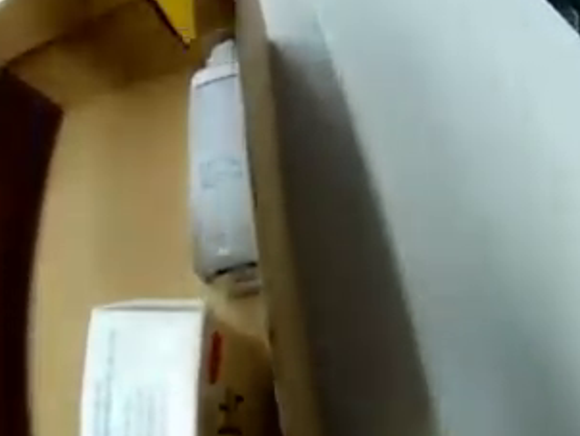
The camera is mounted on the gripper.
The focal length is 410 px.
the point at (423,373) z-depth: 0.124m.
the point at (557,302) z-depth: 0.127m.
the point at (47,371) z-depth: 0.147m.
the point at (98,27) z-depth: 0.184m.
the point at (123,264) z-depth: 0.162m.
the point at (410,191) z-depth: 0.157m.
